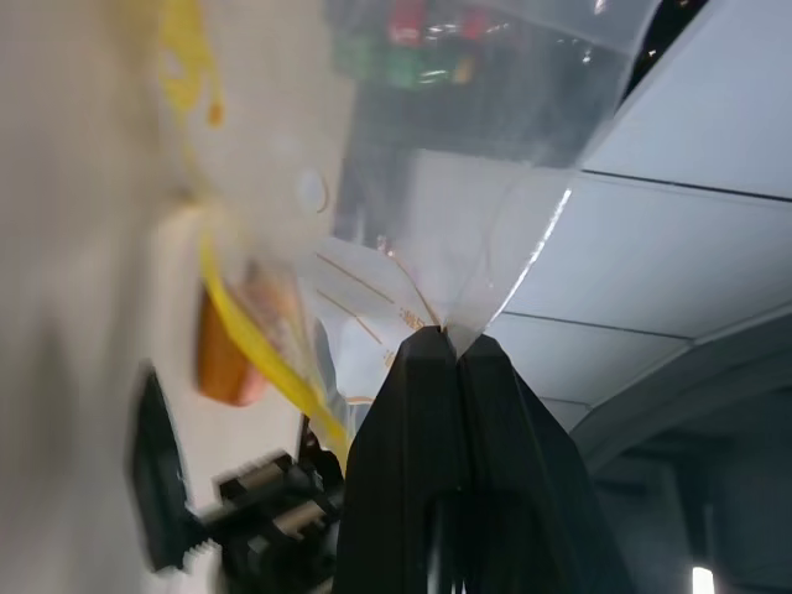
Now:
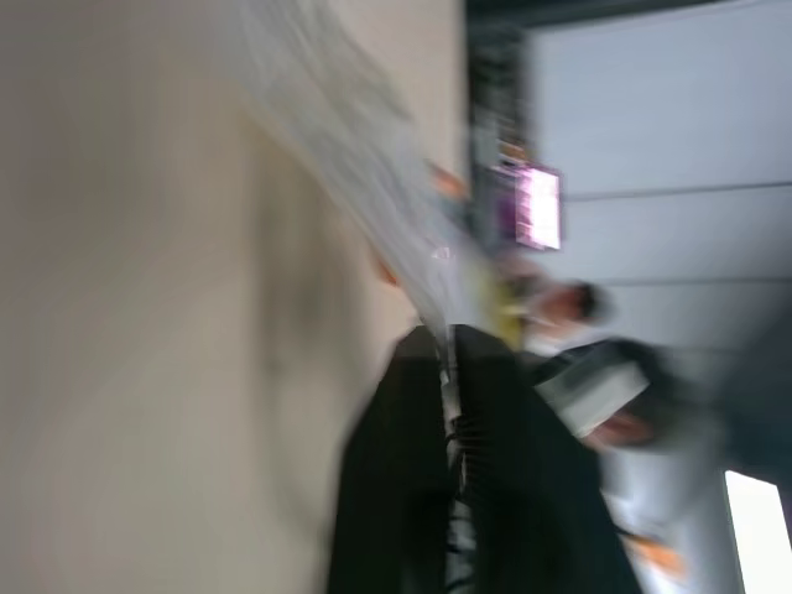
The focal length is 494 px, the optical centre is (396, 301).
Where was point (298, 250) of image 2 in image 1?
[79, 388]
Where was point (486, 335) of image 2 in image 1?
on the gripper
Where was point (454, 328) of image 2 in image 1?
on the gripper
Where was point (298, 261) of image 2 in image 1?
[75, 404]
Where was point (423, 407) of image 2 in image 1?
on the gripper
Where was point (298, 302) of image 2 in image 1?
[60, 464]
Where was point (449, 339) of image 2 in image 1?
on the gripper
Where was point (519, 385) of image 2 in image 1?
on the gripper
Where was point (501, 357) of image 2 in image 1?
on the gripper
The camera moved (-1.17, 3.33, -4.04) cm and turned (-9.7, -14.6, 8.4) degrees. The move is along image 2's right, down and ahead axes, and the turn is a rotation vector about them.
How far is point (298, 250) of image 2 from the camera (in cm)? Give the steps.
Match in image 1: (79, 388)
Lens distortion: small
Without the rotation = (79, 388) rotated by (9.7, 14.6, -8.4) degrees = (246, 329)
Parallax in y = 329 - 250 = 79 px
Pixels from centre = 329 - 301 = 28 px
Depth = (focal length * move down - pixels from centre * move ahead) / parallax = (494 * 3.33 - 28 * (-4.04)) / 79 = (1645.02 - (-113.12)) / 79 = 1758.14 / 79 = 22.3 cm
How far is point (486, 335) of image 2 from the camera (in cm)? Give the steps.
Match in image 1: it moves with the camera, so can't triangulate
Depth ≈ 9.1 cm
